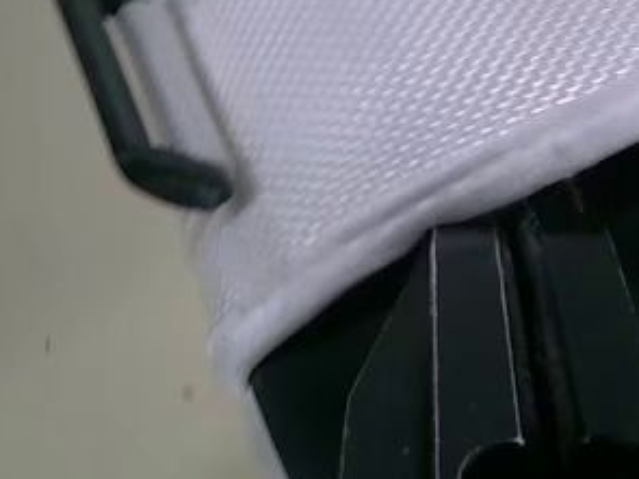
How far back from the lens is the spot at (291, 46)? about 10.4cm
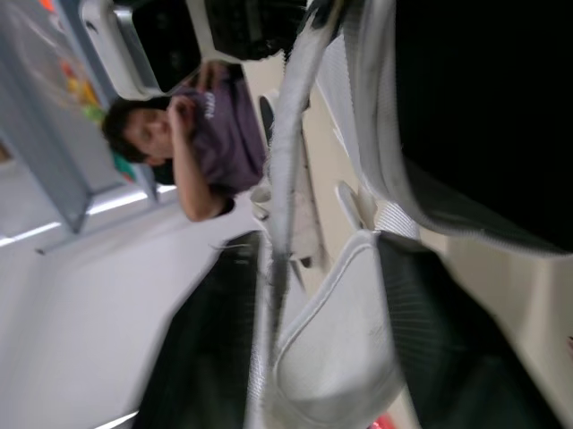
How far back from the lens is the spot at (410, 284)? about 7.3cm
